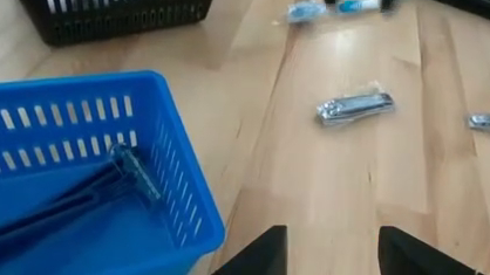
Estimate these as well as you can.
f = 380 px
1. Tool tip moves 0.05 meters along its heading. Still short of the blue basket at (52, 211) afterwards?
Yes
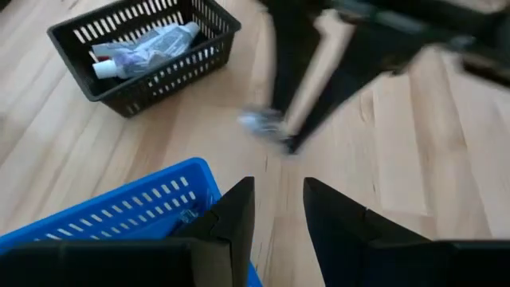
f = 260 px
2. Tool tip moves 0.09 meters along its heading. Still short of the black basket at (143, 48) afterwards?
Yes
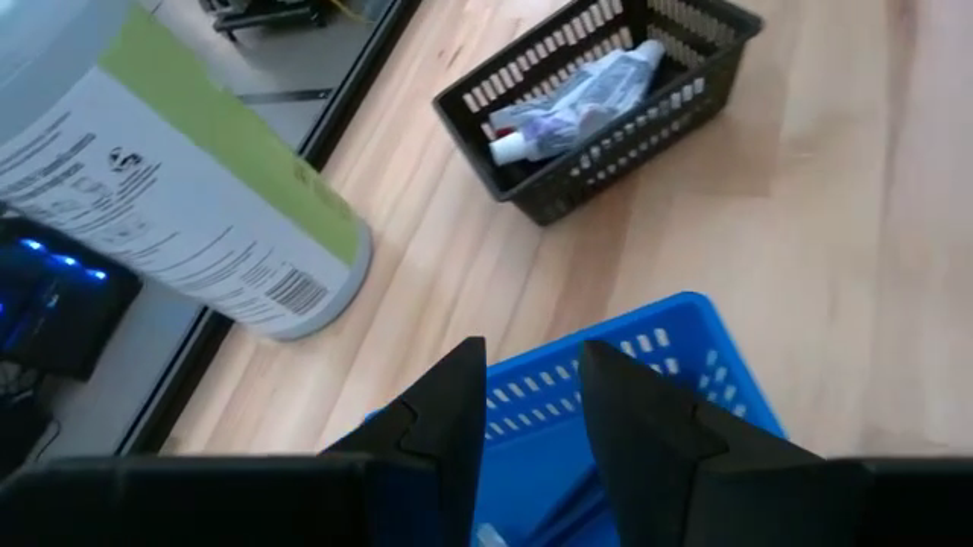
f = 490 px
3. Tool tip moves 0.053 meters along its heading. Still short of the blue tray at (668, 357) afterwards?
Yes
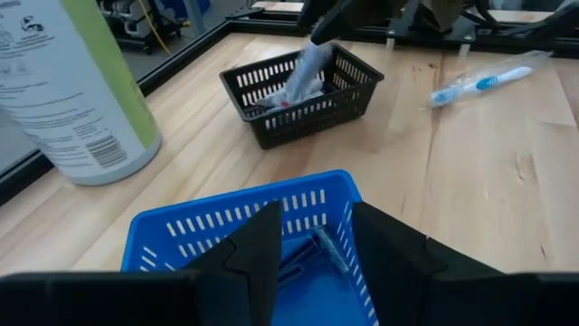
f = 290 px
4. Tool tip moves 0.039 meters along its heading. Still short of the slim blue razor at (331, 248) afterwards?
Yes
